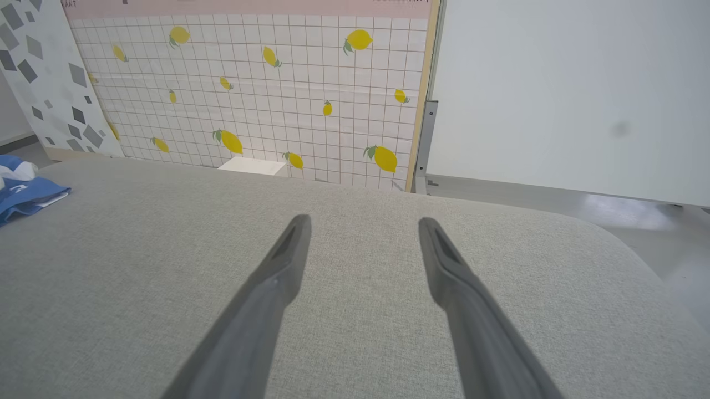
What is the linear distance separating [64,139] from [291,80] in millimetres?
1259

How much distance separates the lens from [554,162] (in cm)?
98.9

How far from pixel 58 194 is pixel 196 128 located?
712 millimetres

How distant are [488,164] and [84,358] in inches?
44.95

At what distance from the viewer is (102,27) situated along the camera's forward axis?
90.3cm

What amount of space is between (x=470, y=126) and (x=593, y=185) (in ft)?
1.70

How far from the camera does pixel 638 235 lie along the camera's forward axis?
0.99m

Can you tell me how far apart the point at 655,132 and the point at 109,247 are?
56.39 inches

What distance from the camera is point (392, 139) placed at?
2.956 ft

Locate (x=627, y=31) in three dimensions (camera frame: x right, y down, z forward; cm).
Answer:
(79.4, -48.6, 75.4)

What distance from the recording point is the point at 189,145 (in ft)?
3.59

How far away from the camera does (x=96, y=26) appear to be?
2.972ft

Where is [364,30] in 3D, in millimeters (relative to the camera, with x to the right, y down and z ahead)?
(27, -467, 757)

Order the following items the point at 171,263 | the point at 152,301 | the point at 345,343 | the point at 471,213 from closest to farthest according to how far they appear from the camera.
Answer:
the point at 345,343 < the point at 152,301 < the point at 171,263 < the point at 471,213

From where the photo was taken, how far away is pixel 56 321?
23.6 centimetres

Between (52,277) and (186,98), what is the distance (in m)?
0.88

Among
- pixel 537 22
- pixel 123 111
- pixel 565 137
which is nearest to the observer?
pixel 537 22

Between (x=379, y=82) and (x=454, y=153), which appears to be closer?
(x=379, y=82)

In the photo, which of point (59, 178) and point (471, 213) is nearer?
point (471, 213)

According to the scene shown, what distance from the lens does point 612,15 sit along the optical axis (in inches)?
29.27

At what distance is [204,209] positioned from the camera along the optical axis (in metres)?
0.38

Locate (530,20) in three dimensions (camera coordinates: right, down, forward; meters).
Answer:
(0.521, -0.530, 0.794)

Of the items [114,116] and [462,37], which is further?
[114,116]
